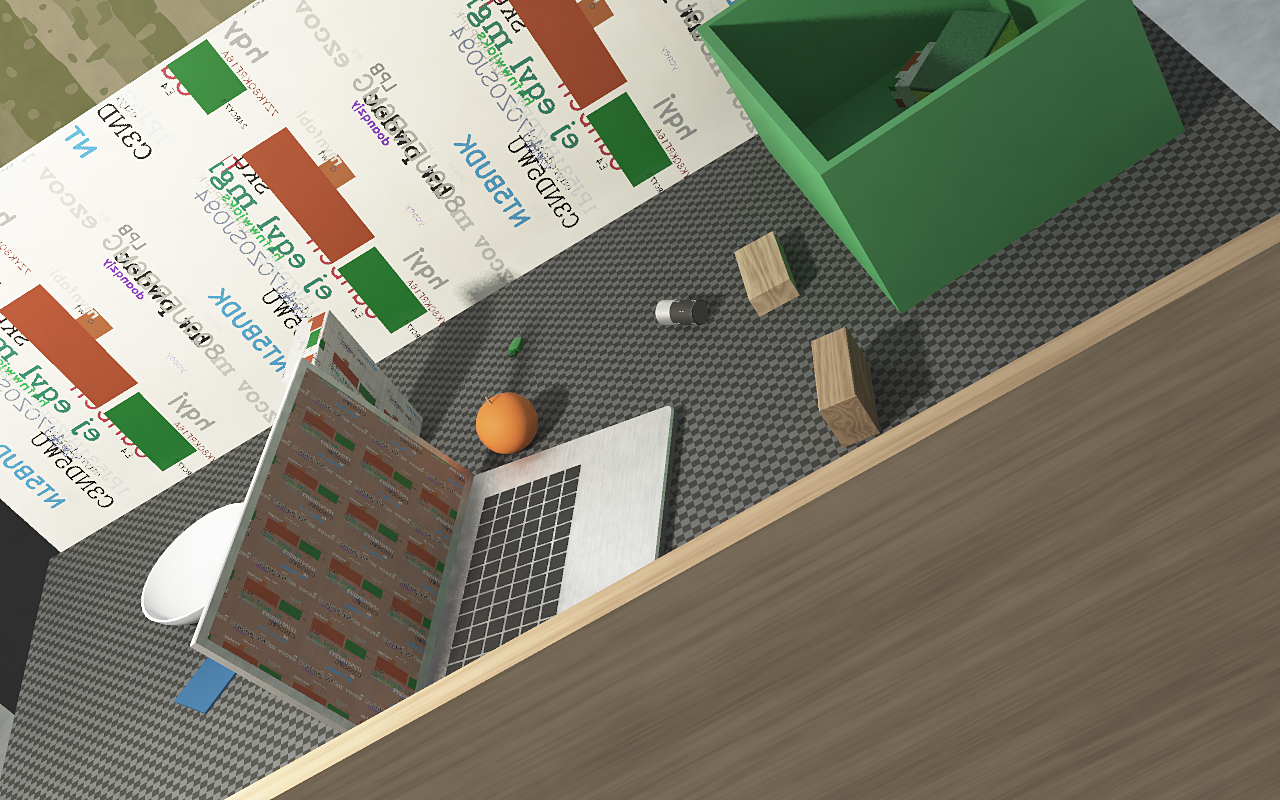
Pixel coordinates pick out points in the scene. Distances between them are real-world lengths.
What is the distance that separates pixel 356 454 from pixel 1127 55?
2.573ft

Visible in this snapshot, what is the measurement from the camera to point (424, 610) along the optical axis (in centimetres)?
148.0

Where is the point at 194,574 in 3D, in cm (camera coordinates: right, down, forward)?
(-49.3, 19.3, 178.3)

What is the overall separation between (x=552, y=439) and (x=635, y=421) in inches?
4.47

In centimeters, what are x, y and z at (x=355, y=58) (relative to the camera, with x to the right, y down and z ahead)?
(-31.2, -37.4, 176.5)

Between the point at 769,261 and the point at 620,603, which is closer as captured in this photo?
the point at 620,603

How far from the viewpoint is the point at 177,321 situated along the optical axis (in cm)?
191.0

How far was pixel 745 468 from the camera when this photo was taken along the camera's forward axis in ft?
4.702

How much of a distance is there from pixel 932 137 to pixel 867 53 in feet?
1.324

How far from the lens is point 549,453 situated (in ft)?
5.205

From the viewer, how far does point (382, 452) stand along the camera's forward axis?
1.551 meters

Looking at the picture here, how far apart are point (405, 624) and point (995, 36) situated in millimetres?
812

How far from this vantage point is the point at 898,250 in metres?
1.436

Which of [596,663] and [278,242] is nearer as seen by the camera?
[596,663]

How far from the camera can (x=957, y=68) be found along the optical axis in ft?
5.265

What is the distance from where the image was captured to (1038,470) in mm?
874

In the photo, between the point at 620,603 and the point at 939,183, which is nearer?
the point at 620,603

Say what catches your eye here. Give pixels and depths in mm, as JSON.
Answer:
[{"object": "block", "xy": [844, 387], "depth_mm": 1360}, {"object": "tile", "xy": [205, 686], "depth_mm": 1630}]
